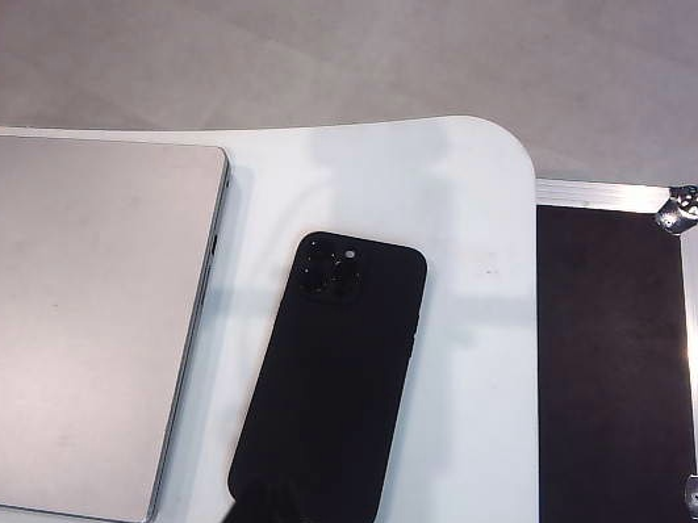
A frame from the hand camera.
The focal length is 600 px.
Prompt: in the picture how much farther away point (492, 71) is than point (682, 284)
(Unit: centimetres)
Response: 72.8 cm behind.

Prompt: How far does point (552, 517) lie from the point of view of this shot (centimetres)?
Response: I'd say 45.8 cm.

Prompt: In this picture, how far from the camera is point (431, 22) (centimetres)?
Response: That's 132.3 cm.

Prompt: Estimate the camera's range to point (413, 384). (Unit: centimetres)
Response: Estimated at 33.4 cm.

